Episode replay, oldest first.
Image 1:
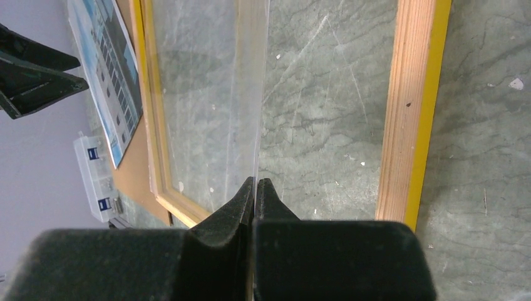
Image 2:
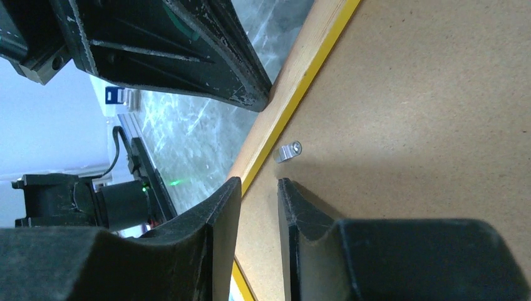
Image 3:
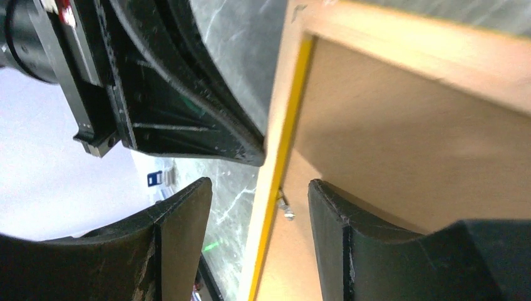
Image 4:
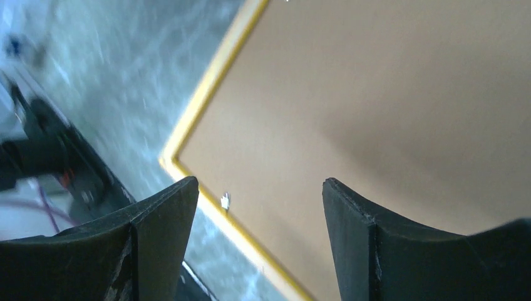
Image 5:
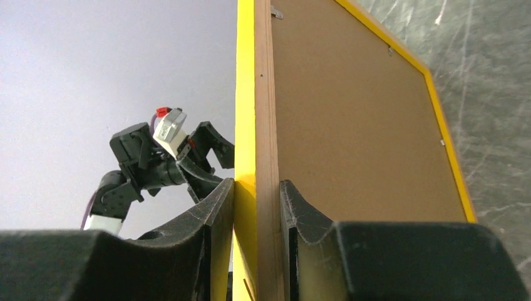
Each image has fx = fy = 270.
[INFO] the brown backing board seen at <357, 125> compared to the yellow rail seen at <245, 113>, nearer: the yellow rail
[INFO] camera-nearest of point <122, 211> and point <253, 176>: point <253, 176>
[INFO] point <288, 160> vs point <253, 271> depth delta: 2 inches
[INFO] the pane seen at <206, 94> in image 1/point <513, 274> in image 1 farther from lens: the pane seen at <206, 94> in image 1
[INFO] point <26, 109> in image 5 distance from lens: 25 inches
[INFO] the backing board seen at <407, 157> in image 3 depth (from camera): 4 inches
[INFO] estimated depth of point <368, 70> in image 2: 4 inches
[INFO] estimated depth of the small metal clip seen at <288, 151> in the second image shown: 6 inches
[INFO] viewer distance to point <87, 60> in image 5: 26 inches
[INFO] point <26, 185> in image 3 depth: 20 inches
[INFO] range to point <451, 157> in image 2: 4 inches
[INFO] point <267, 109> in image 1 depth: 8 inches
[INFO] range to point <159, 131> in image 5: 16 inches
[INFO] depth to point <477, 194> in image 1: 5 inches
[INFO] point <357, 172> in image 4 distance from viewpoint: 9 inches
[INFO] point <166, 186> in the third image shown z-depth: 19 inches
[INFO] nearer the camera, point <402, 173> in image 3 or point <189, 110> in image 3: point <402, 173> in image 3
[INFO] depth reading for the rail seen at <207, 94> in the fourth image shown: 11 inches
